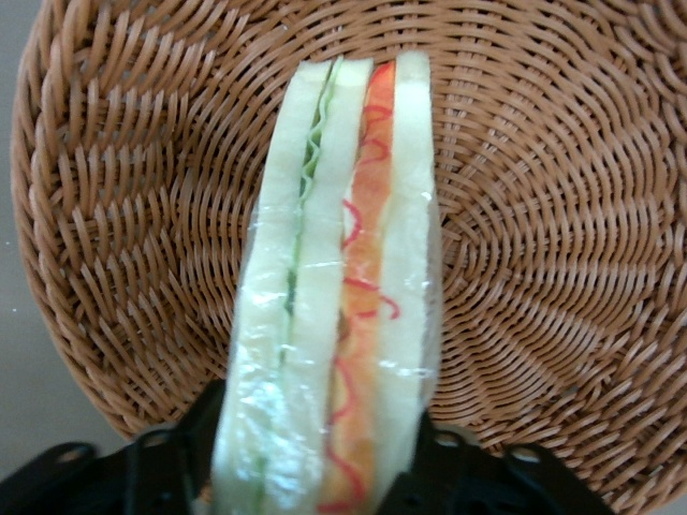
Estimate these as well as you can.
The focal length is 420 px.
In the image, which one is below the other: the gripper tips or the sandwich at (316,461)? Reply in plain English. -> The sandwich at (316,461) appears below the gripper tips in the image.
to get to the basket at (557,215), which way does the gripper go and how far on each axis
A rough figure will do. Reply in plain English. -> Seen from the gripper's frame, the fingertips reach the basket at (557,215) by moving 103 mm right, 70 mm up and 25 mm forward.
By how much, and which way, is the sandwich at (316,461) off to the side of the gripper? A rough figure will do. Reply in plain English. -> The left/right displacement of the sandwich at (316,461) relative to the tool tip is 4 mm right.
